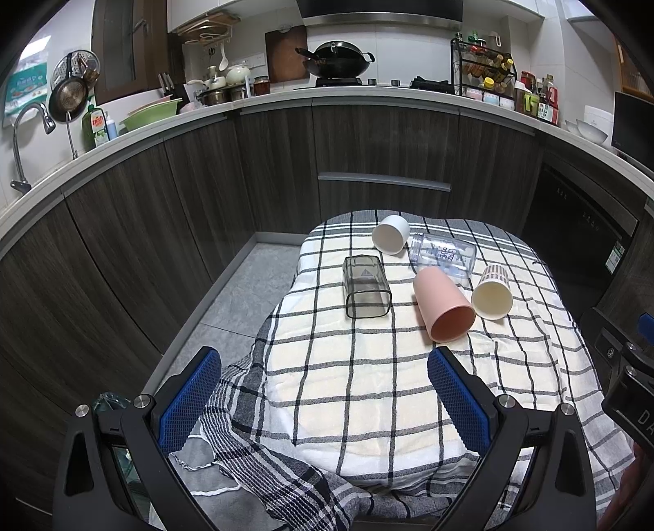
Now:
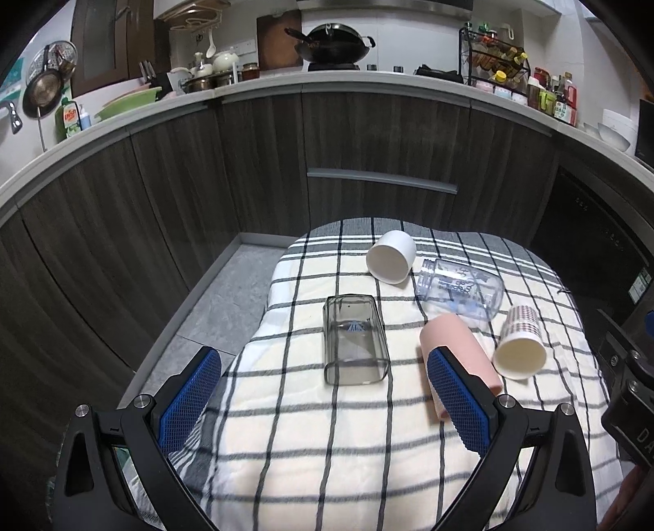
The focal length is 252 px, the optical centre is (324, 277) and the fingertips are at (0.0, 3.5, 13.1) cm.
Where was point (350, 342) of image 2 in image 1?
[363, 291]
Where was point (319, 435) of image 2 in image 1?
[343, 351]
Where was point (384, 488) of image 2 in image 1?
[394, 389]
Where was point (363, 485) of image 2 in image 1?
[378, 386]
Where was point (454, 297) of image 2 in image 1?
[441, 263]
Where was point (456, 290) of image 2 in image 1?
[442, 258]
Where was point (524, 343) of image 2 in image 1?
[492, 286]
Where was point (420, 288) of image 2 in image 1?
[413, 256]
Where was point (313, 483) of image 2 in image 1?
[340, 386]
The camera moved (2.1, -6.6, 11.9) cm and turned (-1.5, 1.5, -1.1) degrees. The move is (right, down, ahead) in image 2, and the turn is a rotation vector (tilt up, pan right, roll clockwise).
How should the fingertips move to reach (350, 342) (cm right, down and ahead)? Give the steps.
Match in image 1: (363, 291)
Lens distortion: small
Without the rotation = (363, 291) rotated by (1.5, -1.5, 1.1) degrees = (356, 285)
Parallax in y = 285 - 342 = -57 px
Pixels from centre = 285 - 277 = 8 px
Depth = (focal length * move down - pixels from centre * move ahead) / parallax = (252 * (-6.6) - 8 * 11.9) / (-57) = (-1663.2 - 95.2) / (-57) = -1758.4 / (-57) = 30.8 cm
Right of the camera ~ 3.3 cm
Down from the camera ~ 8.2 cm
Offset = (right, down, depth) - fingertips = (3.3, 8.2, 30.8) - (0.0, 3.5, 13.1) = (3.3, 4.7, 17.7) cm
Between the fingers? no
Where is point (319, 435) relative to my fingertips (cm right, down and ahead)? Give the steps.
Match in image 1: (343, 351)
Lens distortion: too large to triangulate
Depth ~ 21.9 cm
Right of the camera ~ -0.5 cm
Down from the camera ~ 16.1 cm
Offset = (right, down, depth) - fingertips = (-0.5, 16.1, 21.9) - (0.0, 3.5, 13.1) = (-0.5, 12.6, 8.8) cm
Between the fingers? no
